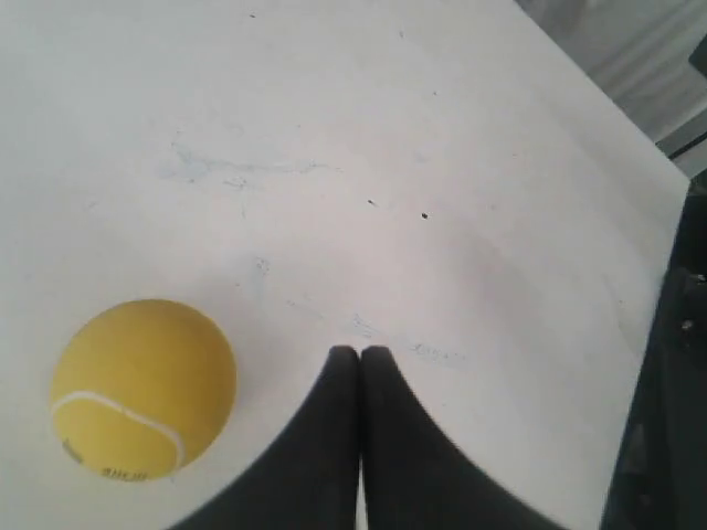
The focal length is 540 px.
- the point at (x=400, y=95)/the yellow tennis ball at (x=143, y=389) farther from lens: point at (x=400, y=95)
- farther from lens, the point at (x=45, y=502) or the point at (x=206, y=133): point at (x=206, y=133)
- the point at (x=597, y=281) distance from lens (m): 0.405
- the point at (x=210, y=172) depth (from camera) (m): 0.293
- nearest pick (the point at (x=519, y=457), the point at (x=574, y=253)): point at (x=519, y=457)
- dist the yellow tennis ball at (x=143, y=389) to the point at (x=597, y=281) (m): 0.346
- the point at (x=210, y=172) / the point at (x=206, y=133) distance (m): 0.030
